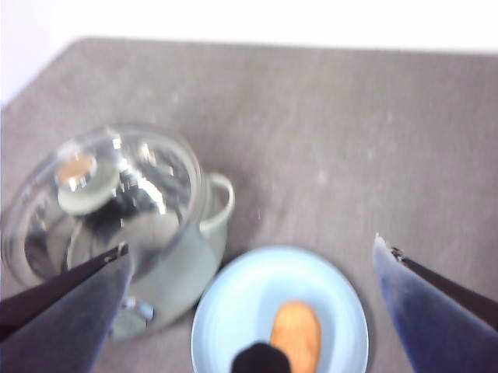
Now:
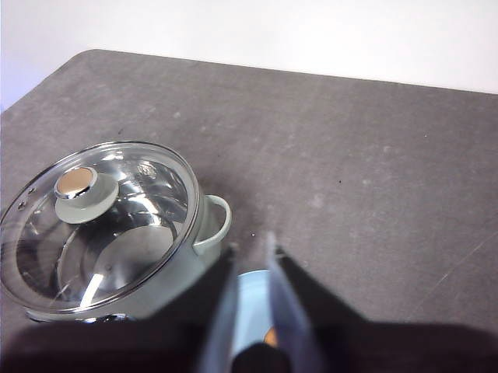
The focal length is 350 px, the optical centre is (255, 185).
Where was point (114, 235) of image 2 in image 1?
[121, 224]
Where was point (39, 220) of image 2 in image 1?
[45, 214]
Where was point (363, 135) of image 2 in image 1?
[366, 106]
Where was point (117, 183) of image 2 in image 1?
[117, 168]
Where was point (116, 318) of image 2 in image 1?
[127, 307]
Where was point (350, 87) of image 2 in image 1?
[350, 57]
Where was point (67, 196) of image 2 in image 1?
[68, 186]
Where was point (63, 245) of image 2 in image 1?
[71, 237]
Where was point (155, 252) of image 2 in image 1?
[161, 240]
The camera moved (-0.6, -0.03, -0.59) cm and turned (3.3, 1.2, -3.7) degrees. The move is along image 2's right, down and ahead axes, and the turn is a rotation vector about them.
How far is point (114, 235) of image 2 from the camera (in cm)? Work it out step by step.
In image 1: (121, 224)
Lens distortion: small
Corrected for the turn = (121, 224) rotated by (-3.3, -1.2, 3.7) degrees = (109, 236)
Shift in x = 109 − 114 = -5 px, too small to triangulate
Depth by eye ≈ 53.0 cm
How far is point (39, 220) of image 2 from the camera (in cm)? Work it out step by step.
In image 1: (45, 214)
Lens distortion: small
Corrected for the turn = (45, 214) rotated by (-3.3, -1.2, 3.7) degrees = (32, 221)
Shift in x = 32 − 39 = -7 px, too small to triangulate
Depth by eye ≈ 45.1 cm
